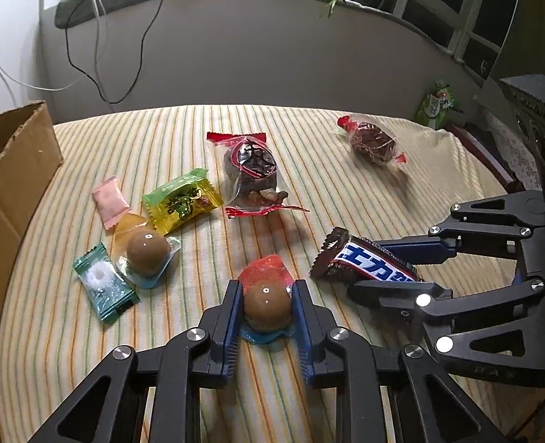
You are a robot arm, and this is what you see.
The camera sees the pink sachet at (110,204) at a depth of 14.6 cm.
The actual distance between the pink sachet at (110,204) and the spot at (221,131) is close to 12.8 cm.
From the lens, the bar at (369,270) is about 13.3 cm away.
The yellow-green candy at (182,206) has a depth from the camera of 15.1 cm.
Straight-line distance, the wall at (272,53) to the spot at (148,50): 29.8 cm.
As for the green mint at (105,282) and the wall at (272,53), the farther away is the wall.
The striped tablecloth at (175,310) sits 11.7 cm from the camera.
Depth-wise, of the spot at (393,192) and the spot at (303,339), the nearer is the spot at (303,339).
